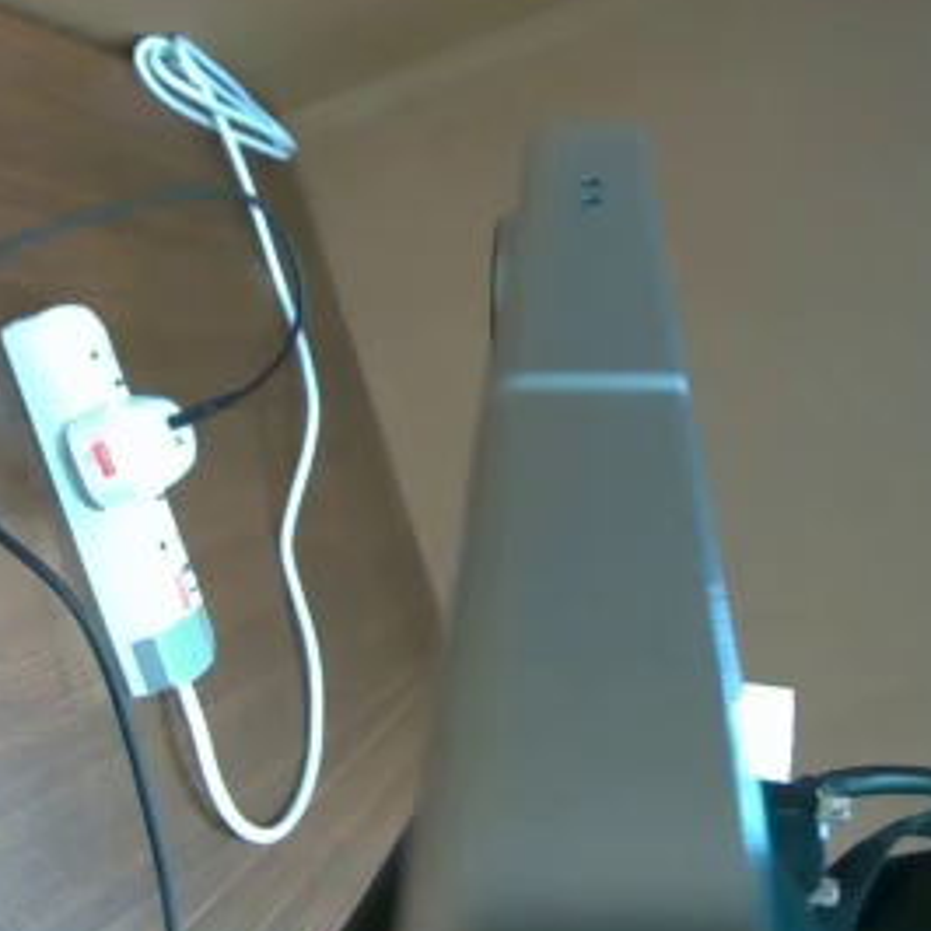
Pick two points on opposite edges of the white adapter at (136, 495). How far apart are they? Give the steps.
True span: about 20.0 cm
Edge pixels: (69, 306), (199, 672)
Apparent span = sqrt((199 - 69)^2 + (672 - 306)^2) = 388 px
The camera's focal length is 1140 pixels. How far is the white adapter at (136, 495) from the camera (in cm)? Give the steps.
Depth = focal length * true span / apparent span = 1140 * 20.0 / 388 = 58.8 cm
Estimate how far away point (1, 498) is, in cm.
52.8
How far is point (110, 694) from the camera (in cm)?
55.6
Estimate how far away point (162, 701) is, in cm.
59.2
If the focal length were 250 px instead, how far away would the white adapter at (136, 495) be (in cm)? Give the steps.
Depth = focal length * true span / apparent span = 250 * 20.0 / 388 = 12.9 cm
